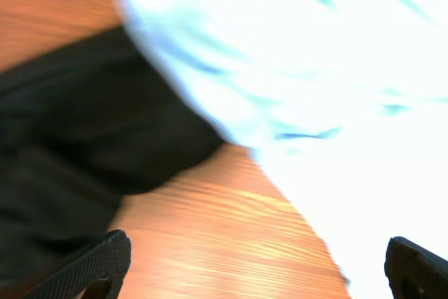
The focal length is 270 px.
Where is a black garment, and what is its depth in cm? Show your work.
Location: (99, 133)
Edge pixels: (24, 63), (110, 220)
Size in pixels = sqrt((110 - 24)**2 + (220 - 63)**2) = 179 px
Real size ~ 15.6 cm
Depth = focal length * real size / size in pixels = 270 * 15.6 / 179 = 23.5 cm
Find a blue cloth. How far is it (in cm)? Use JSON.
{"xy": [337, 84], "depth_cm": 27.6}
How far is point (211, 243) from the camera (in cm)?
29.3
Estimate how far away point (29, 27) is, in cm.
23.2
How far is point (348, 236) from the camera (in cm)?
31.1
